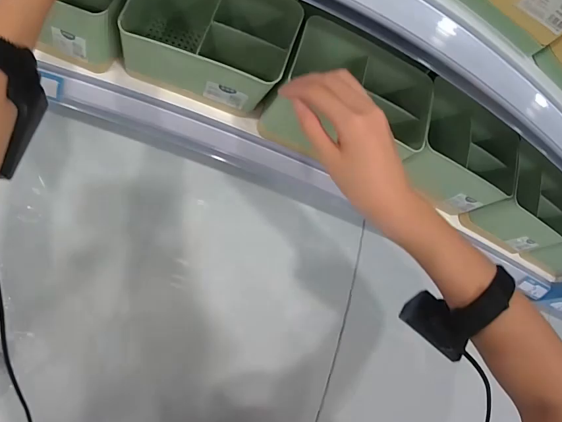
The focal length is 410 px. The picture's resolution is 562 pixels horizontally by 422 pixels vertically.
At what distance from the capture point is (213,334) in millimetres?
522

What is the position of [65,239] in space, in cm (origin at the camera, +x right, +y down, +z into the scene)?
(-28.0, 3.6, 47.8)

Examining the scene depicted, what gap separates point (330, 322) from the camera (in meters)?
0.583

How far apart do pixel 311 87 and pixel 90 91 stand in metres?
0.279

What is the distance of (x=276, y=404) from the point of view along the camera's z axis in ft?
1.717

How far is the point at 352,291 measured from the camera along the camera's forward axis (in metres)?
0.610

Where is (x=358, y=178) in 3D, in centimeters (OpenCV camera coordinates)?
(5.5, -2.3, 28.6)

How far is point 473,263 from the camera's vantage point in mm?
283

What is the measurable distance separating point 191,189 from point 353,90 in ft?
1.080

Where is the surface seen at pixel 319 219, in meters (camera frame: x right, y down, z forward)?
(0.059, 0.013, 0.622)

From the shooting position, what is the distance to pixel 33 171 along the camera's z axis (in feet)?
1.581

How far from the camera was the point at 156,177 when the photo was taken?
1.804 feet

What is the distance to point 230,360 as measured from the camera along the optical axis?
20.35 inches

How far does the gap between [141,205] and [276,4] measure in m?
0.318

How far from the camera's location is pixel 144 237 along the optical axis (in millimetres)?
522

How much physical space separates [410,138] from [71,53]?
387 millimetres
